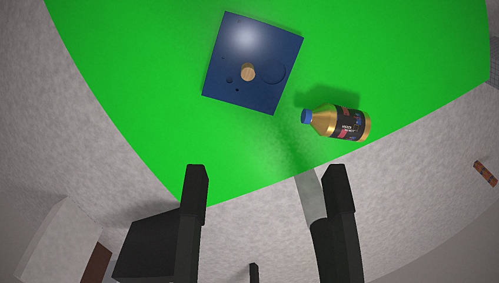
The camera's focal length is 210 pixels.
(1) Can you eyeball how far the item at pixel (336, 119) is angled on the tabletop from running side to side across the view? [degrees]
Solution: 9 degrees
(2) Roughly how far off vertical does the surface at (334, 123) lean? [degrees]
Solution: 75 degrees
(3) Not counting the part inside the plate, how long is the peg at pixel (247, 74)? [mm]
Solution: 45 mm
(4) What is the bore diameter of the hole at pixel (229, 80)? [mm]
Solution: 13 mm
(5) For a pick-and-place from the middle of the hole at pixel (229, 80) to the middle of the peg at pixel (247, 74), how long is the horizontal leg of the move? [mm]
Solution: 40 mm
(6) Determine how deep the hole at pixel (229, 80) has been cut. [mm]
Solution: 6 mm
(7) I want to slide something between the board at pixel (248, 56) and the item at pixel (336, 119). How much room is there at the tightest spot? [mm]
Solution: 51 mm
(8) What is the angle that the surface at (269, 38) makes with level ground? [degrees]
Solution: 0 degrees
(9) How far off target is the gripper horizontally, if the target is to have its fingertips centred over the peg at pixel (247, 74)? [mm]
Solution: 9 mm
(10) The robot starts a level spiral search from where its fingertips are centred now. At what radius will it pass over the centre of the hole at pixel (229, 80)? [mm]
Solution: 49 mm
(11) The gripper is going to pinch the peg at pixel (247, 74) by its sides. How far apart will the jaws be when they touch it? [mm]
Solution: 24 mm
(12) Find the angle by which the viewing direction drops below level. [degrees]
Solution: 59 degrees
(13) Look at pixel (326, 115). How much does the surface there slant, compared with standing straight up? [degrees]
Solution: 39 degrees
